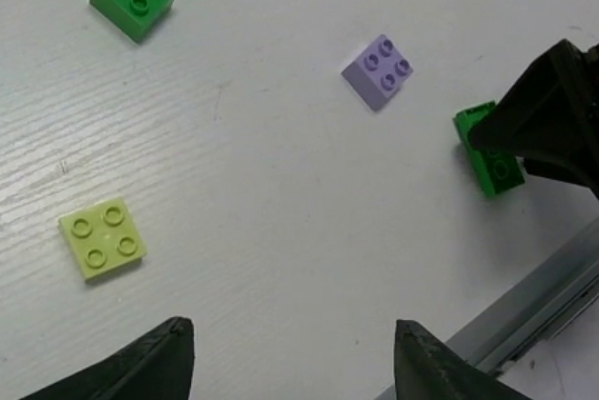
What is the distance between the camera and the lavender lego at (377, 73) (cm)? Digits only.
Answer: 35.2
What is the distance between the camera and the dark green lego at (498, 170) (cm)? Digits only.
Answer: 39.9
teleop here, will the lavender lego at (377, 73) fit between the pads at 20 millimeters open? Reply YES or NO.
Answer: NO
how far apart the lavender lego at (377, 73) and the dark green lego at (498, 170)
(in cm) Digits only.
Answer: 11.6
